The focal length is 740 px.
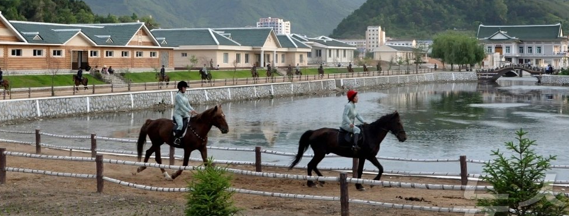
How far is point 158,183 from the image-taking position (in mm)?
15609

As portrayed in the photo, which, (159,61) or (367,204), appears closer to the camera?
(367,204)

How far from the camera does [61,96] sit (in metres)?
41.3

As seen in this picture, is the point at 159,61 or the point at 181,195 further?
the point at 159,61

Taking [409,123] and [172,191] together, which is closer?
[172,191]

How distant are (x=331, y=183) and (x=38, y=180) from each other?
252 inches

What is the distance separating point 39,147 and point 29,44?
117 ft

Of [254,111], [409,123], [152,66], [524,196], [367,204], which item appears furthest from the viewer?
[152,66]

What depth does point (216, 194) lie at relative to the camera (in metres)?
10.7

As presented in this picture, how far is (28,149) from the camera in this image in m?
22.5

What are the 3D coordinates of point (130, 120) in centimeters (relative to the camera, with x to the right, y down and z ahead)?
(-842, 70, 4025)

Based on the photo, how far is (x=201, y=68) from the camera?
6857 centimetres

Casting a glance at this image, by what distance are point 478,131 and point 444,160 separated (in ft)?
62.8

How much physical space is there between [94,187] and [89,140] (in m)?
15.2

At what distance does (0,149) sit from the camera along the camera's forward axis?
14663mm

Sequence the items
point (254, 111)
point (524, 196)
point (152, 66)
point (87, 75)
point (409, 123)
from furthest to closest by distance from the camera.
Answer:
point (152, 66) → point (87, 75) → point (254, 111) → point (409, 123) → point (524, 196)

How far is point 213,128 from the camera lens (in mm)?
36892

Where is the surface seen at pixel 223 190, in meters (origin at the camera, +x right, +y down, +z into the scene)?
(-0.89, 1.21, 10.82)

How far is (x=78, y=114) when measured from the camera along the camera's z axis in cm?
4193

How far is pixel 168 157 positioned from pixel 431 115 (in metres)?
26.8

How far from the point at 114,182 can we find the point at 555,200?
7.91 m

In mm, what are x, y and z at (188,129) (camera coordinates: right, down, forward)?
(-2081, 465, 15903)

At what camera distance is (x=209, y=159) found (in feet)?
37.3
